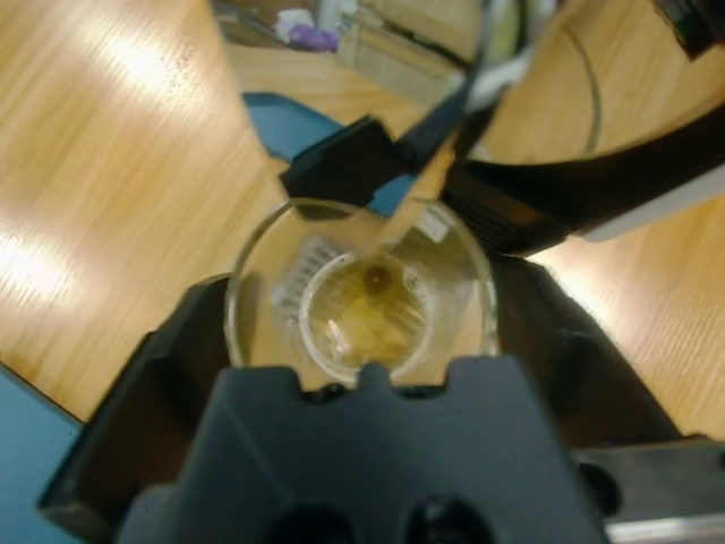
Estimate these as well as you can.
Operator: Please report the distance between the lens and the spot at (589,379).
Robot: It's roughly 7.6 cm from the lens.
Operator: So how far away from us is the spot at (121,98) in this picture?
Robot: Somewhere near 20.9 cm.
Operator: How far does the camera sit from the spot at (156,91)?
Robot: Depth: 20.9 cm.
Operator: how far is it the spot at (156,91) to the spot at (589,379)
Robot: It's about 27.0 cm.
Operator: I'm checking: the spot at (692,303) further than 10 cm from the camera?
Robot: yes
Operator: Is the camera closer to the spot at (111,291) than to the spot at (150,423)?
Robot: no
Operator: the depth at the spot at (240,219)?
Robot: Maybe 20.0 cm.
